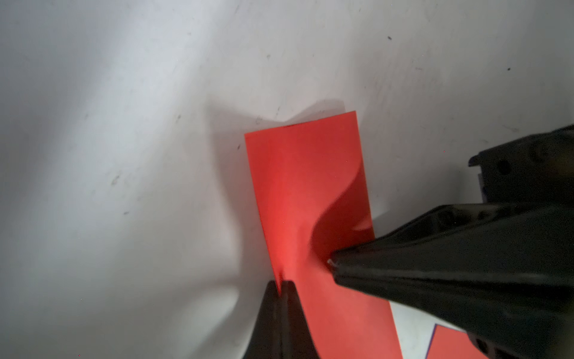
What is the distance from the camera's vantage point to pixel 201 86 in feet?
0.277

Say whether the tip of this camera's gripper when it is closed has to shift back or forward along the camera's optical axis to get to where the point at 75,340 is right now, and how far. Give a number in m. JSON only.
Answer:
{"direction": "back", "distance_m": 0.018}

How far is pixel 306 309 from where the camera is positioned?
10.0 centimetres

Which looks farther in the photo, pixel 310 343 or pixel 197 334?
pixel 197 334

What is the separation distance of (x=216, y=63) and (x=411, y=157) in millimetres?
111

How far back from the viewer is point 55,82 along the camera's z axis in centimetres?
7.3

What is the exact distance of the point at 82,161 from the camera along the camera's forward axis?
0.245 feet

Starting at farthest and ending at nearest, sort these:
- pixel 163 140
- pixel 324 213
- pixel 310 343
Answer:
pixel 324 213 → pixel 163 140 → pixel 310 343

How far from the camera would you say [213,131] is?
3.40 inches

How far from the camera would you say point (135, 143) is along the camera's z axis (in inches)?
3.10

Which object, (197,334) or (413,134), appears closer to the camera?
(197,334)

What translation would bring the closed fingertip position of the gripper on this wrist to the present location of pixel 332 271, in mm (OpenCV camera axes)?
(25, -5, 7)

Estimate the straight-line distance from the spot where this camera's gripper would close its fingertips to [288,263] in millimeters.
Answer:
11

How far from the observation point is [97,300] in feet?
0.257

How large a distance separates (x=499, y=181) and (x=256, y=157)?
0.115 metres

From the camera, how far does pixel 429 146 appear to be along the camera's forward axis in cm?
11.8

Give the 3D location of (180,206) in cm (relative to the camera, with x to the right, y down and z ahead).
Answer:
(-4.3, 1.2, 8.5)

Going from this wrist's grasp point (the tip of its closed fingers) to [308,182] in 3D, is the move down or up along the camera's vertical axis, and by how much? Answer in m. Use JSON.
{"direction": "up", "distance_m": 0.047}

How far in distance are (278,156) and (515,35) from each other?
0.183 metres

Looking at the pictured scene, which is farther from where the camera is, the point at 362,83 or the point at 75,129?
the point at 362,83

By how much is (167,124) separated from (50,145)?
0.129ft

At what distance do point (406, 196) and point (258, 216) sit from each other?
85mm

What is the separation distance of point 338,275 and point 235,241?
52mm

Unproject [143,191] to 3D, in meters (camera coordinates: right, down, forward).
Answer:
(-0.056, 0.006, 0.080)

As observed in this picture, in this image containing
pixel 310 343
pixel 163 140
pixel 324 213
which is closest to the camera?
pixel 310 343

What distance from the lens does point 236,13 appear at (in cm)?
8.8

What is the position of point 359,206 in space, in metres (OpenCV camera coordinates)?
(0.040, 0.015, 0.106)
